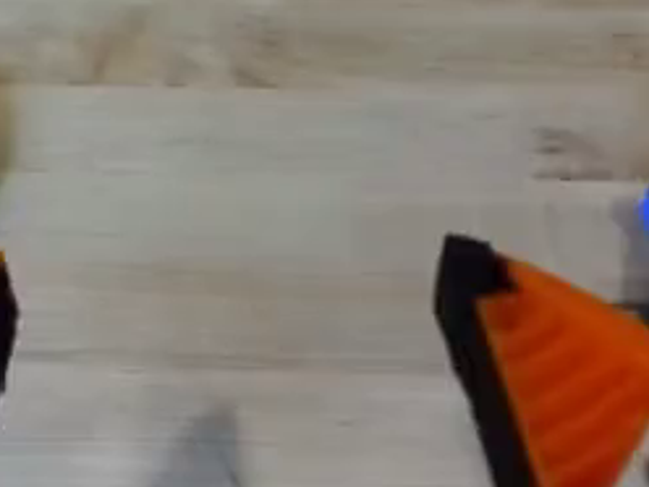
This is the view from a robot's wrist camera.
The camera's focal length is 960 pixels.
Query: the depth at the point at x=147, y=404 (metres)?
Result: 0.411m
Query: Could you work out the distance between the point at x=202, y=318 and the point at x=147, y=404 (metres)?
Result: 0.045m
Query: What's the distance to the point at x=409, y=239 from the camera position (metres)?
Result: 0.444m
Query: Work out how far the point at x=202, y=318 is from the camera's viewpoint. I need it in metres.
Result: 0.425m
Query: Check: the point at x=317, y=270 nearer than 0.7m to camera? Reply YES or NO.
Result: YES
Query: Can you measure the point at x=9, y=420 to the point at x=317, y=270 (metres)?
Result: 0.151m
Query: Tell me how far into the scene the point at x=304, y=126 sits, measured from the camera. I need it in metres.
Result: 0.459m
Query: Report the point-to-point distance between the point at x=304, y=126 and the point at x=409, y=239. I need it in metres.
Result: 0.074m
